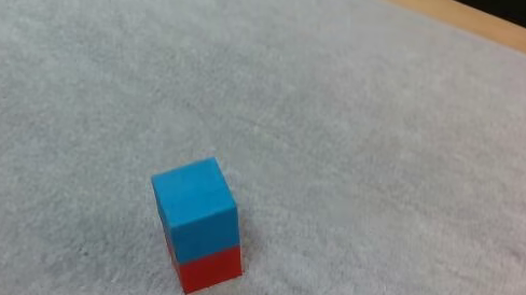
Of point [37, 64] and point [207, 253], point [37, 64] is lower.
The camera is 367 mm above the work surface.
